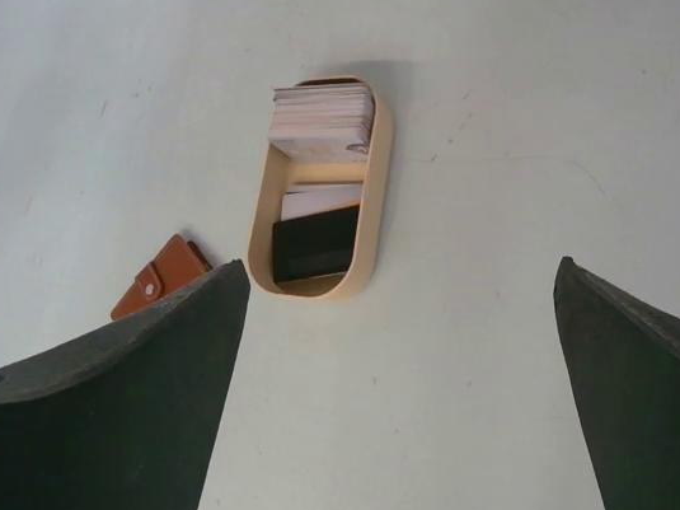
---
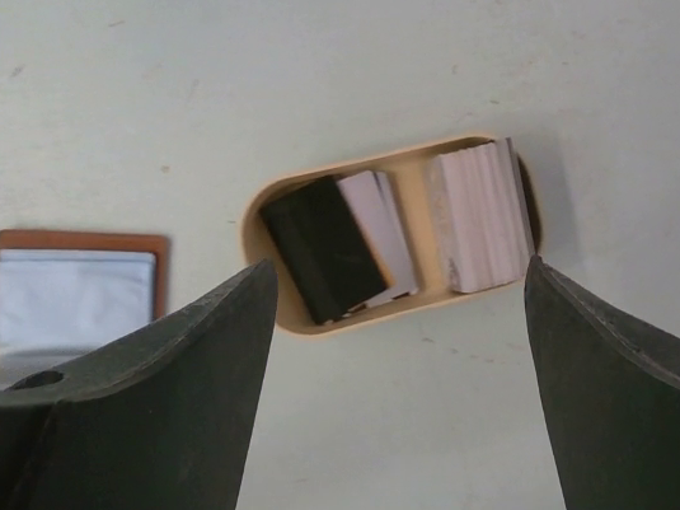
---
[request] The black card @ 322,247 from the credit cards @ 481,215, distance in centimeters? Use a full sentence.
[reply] distance from the black card @ 322,247 to the credit cards @ 481,215 is roughly 10.6cm
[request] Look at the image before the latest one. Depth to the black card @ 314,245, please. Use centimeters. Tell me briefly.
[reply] The depth at the black card @ 314,245 is 45.8cm.
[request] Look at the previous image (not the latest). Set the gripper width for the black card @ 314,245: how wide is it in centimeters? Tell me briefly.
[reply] The black card @ 314,245 has a width of 5.4cm.
